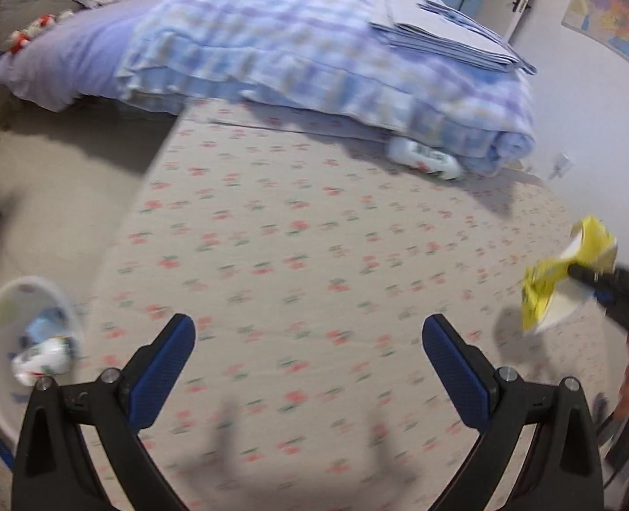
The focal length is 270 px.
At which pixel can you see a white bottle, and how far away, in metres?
(424,159), 0.323 metres

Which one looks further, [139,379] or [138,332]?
[138,332]

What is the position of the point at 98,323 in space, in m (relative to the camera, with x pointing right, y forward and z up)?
(-0.181, 0.174, -0.061)

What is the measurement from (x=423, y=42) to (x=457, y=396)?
370 mm

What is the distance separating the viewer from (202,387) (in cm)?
17.6

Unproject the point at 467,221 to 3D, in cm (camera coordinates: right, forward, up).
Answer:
(20.6, 32.4, 4.3)

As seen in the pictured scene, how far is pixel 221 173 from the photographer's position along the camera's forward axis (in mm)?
275

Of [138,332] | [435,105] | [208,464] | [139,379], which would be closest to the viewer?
[139,379]

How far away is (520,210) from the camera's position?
37.4cm

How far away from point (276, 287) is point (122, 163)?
2.343 ft

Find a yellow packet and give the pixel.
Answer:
(546, 285)

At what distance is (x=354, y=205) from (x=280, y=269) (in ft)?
0.369

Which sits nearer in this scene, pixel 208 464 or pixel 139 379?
pixel 139 379

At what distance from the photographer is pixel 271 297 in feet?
0.736

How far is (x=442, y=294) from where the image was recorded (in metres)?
0.262

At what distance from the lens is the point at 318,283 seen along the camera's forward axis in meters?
0.239

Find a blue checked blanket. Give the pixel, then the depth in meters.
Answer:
[319, 50], 0.270 meters

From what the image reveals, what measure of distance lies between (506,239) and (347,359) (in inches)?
11.75

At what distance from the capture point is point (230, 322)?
0.677 ft

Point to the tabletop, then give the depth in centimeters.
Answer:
[302, 245], 25.4 centimeters

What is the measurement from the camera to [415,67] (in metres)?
0.264
